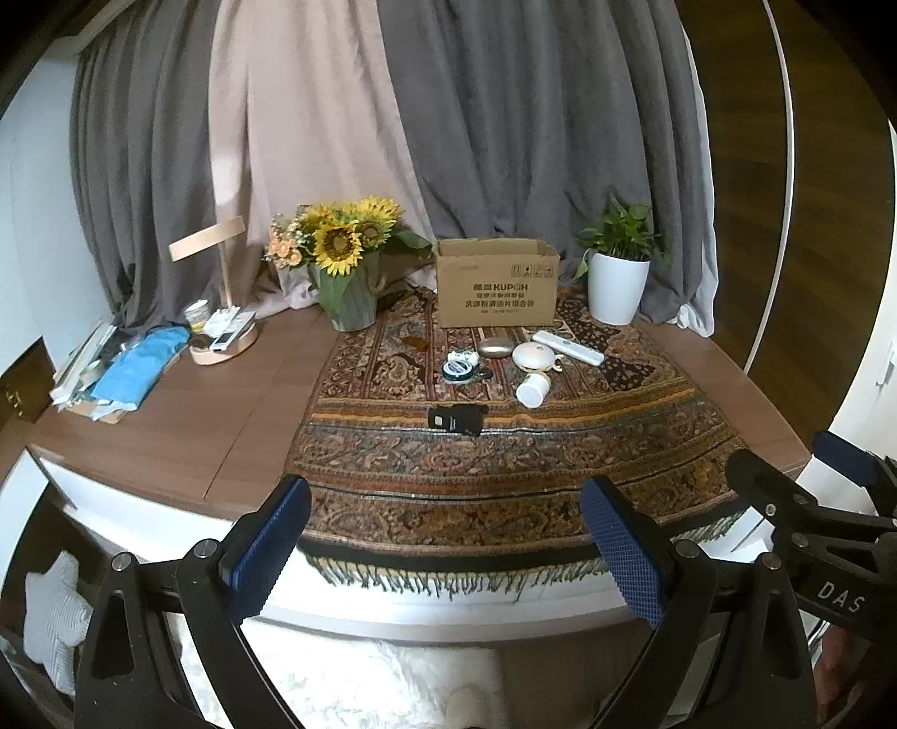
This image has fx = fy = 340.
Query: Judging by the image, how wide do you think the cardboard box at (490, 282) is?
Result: about 227 mm
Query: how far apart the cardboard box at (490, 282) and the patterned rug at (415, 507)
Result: about 430 mm
